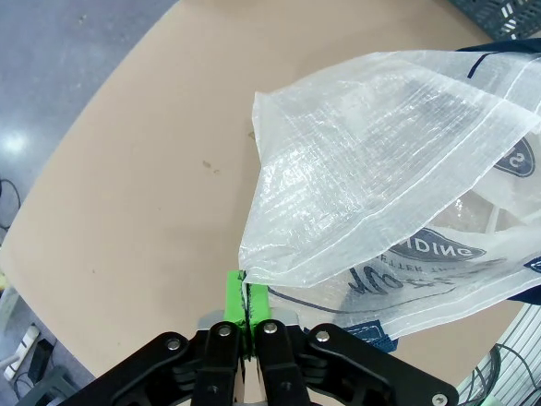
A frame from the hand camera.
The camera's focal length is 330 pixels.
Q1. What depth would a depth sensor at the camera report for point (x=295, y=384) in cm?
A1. roughly 7.8 cm

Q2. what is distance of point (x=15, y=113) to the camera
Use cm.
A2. roughly 129.3 cm

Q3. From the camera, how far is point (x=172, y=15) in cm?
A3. roughly 35.0 cm

